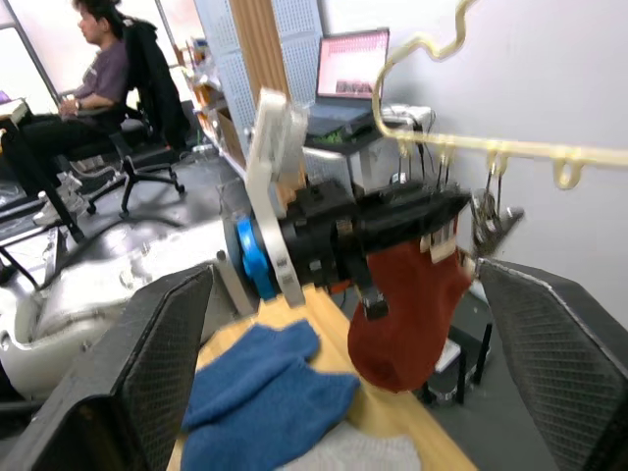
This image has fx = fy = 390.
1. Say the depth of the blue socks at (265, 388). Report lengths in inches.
Estimated at 15.2 in.
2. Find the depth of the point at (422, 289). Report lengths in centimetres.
I'd say 27.4 cm.
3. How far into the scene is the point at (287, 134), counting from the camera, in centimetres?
Close to 19.4 cm.
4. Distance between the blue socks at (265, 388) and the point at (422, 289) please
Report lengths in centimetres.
Approximately 20.5 cm.
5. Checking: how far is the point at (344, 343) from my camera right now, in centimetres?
That's 42.3 cm.
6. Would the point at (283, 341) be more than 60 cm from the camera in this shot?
Nope.
